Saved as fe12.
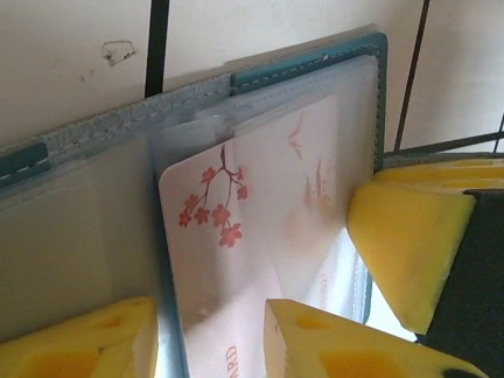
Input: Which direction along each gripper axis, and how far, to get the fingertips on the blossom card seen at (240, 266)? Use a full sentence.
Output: Reaching the blossom card seen at (240, 266) means the fingers travel 0.7 cm right, 0.2 cm up and 1.5 cm forward.
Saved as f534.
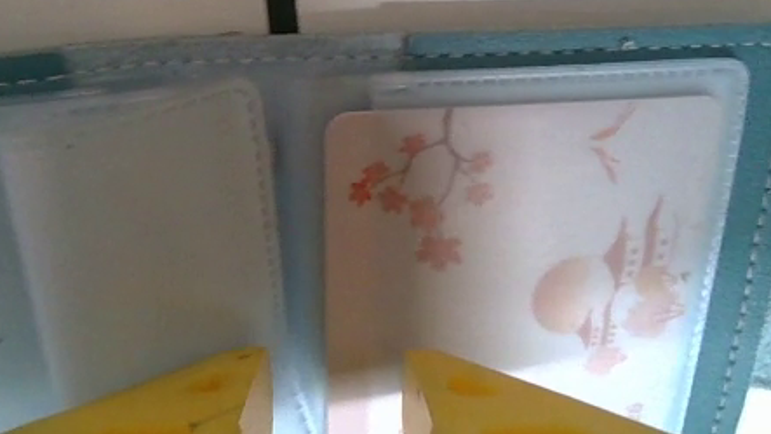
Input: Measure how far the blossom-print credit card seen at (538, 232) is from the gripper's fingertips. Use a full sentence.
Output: The blossom-print credit card seen at (538, 232) lies roughly 3.5 cm from the fingertips.
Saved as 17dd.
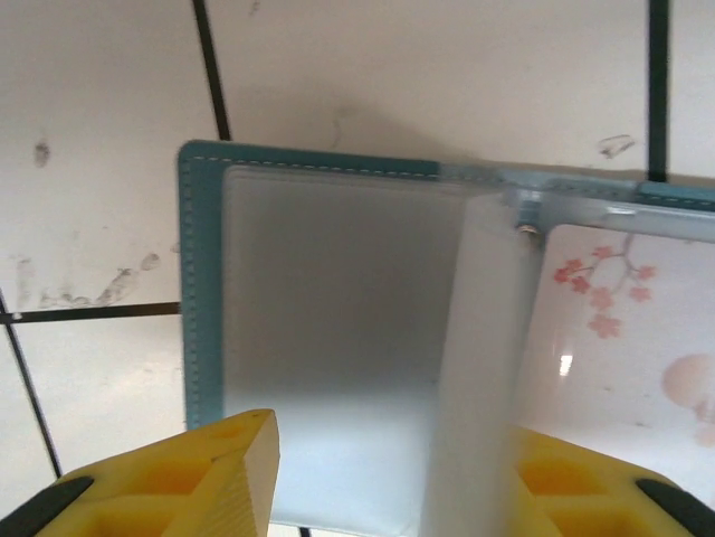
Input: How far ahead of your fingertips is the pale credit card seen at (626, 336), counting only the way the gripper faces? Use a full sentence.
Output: Only counting the approach direction, the pale credit card seen at (626, 336) is forward of the fingertip plane by 1.0 cm.
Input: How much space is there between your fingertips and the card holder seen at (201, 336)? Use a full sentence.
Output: The straight-line distance between the gripper tips and the card holder seen at (201, 336) is 5.9 cm.
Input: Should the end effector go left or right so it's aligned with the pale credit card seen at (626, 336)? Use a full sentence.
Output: The side of the gripper that the pale credit card seen at (626, 336) is on is the right.
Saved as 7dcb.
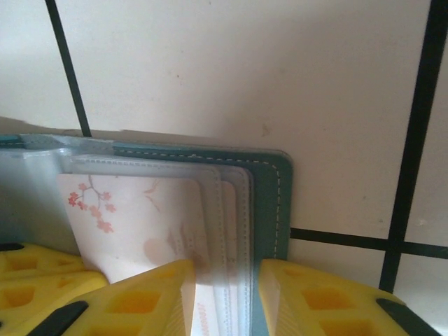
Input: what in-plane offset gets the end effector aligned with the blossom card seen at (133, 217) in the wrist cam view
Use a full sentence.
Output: Centering the claw on the blossom card seen at (133, 217) means moving it 3.2 cm left and 1.7 cm up.
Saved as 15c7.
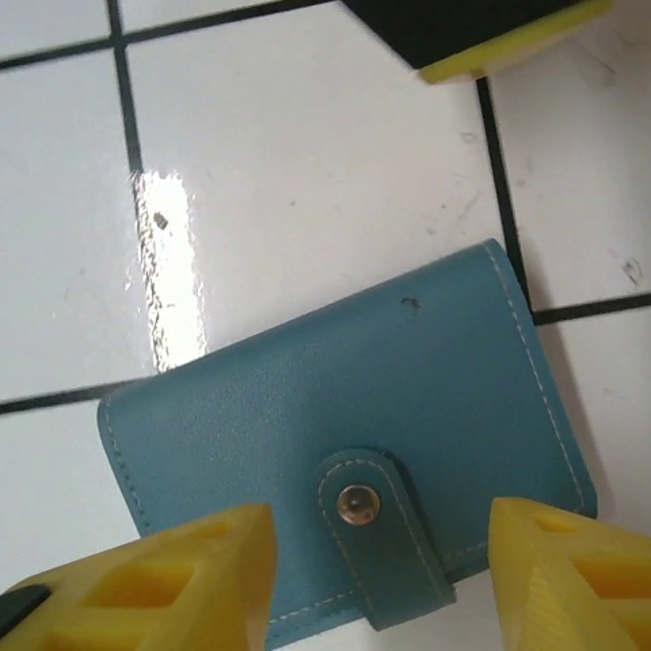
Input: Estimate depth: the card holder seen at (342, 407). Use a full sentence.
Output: Seen from the camera, the card holder seen at (342, 407) lies at a depth of 12.5 cm.
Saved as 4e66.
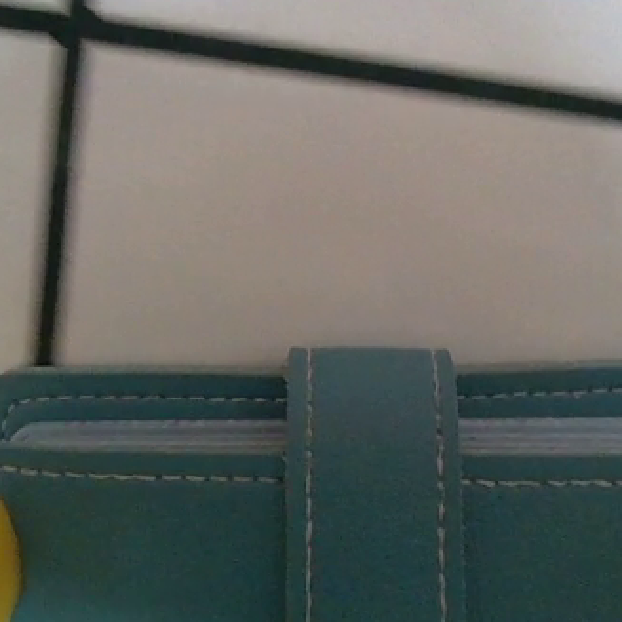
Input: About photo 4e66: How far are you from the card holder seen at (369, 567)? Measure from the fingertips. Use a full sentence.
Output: The card holder seen at (369, 567) lies roughly 1.4 cm from the fingertips.
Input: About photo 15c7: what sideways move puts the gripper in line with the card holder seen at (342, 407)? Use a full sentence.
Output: The lateral offset of the card holder seen at (342, 407) from the gripper fingertips is 0.8 cm left.
